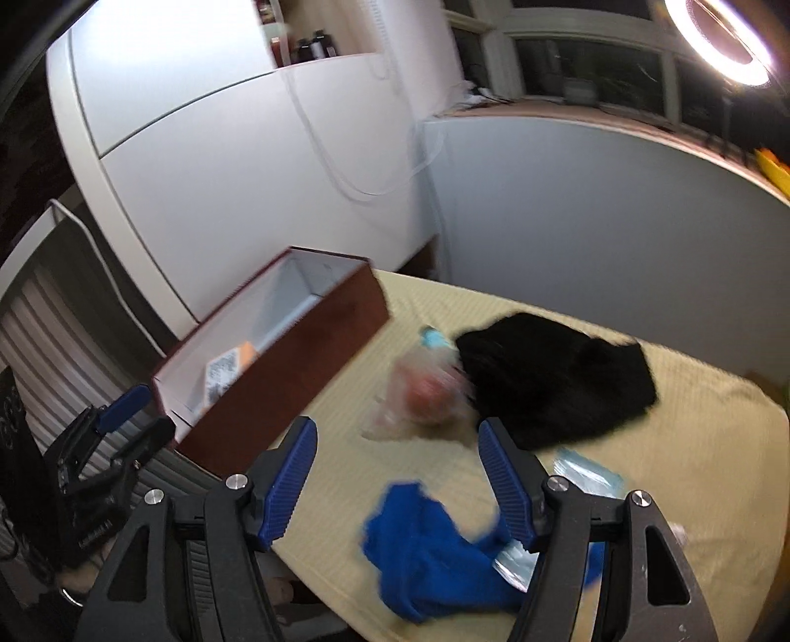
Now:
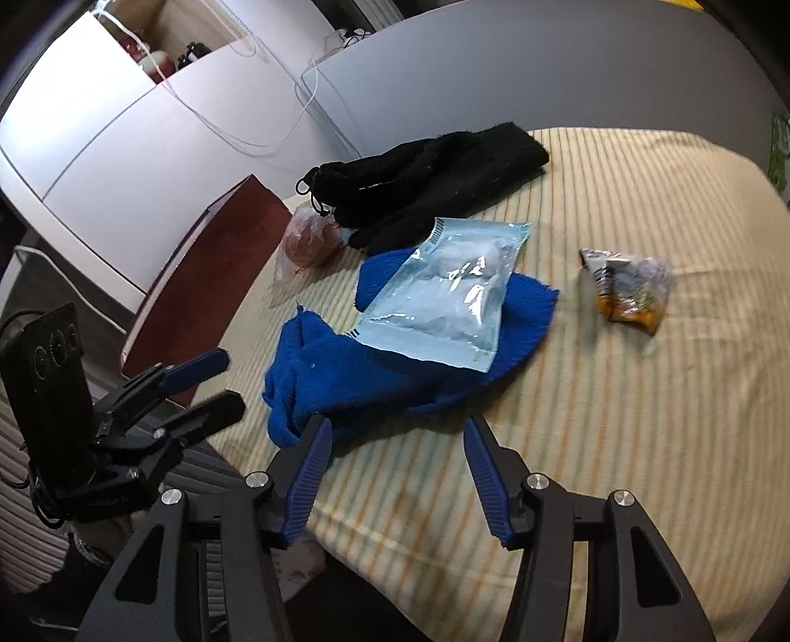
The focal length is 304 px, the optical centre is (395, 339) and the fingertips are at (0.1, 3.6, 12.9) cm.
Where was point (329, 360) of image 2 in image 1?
[461, 568]
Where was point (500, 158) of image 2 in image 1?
[624, 394]
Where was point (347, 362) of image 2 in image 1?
[478, 576]
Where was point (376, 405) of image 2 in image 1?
[486, 607]
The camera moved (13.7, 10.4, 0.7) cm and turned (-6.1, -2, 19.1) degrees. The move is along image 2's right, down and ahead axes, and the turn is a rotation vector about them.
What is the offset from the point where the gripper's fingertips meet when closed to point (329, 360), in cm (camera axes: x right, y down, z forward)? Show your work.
Match in image 1: (461, 568)
Lens distortion: too large to triangulate
Depth ≈ 17.1 cm
Right of the camera = (x - centre x) * depth / focal length = (329 - 395) * 17.1 / 304 = -3.7 cm
Down from the camera = (y - centre y) * depth / focal length = (360 - 339) * 17.1 / 304 = 1.2 cm
Offset = (right, down, depth) - fingertips = (-3.7, 1.2, 17.1) - (0.1, 3.6, 12.9) = (-3.8, -2.4, 4.2) cm
Between the fingers? no
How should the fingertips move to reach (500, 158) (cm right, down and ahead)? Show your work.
Match in image 1: (624, 394)
Lens distortion: too large to triangulate
Depth ≈ 21.0 cm
Right of the camera ≈ 8.7 cm
Down from the camera ≈ -15.1 cm
Offset = (right, down, depth) - fingertips = (8.7, -15.1, 21.0) - (0.1, 3.6, 12.9) = (8.6, -18.7, 8.1) cm
Between the fingers? no
